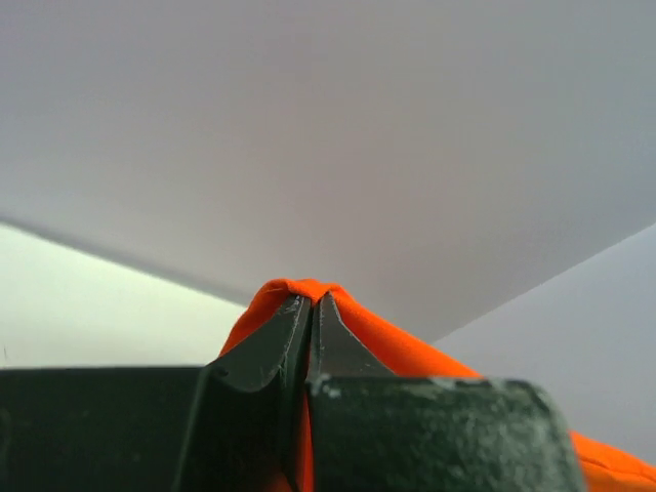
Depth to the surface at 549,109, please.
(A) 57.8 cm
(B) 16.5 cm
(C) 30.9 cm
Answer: (A)
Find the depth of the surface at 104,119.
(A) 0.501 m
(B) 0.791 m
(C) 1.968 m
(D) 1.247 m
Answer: (A)
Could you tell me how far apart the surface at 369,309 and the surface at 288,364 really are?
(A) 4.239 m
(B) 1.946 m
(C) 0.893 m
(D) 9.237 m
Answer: (C)
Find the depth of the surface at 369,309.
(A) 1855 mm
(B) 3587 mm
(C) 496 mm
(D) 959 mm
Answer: (D)
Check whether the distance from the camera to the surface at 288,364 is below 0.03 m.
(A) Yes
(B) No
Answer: (B)
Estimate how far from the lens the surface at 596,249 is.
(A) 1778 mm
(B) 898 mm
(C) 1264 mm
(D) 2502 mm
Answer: (B)
